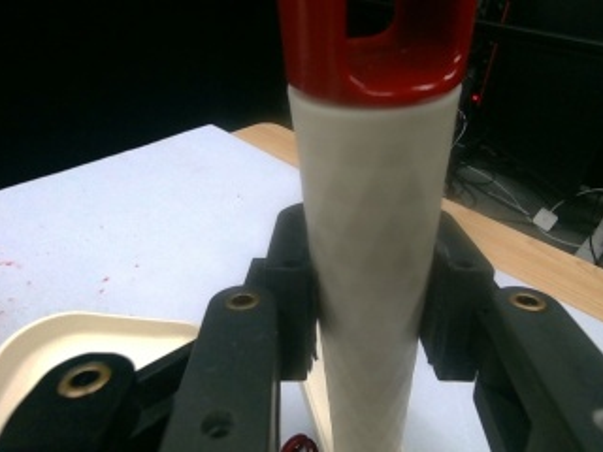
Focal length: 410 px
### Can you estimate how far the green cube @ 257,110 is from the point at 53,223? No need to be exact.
green cube not visible

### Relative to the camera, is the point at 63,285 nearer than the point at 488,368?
no

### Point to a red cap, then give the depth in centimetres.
396,80, 6cm

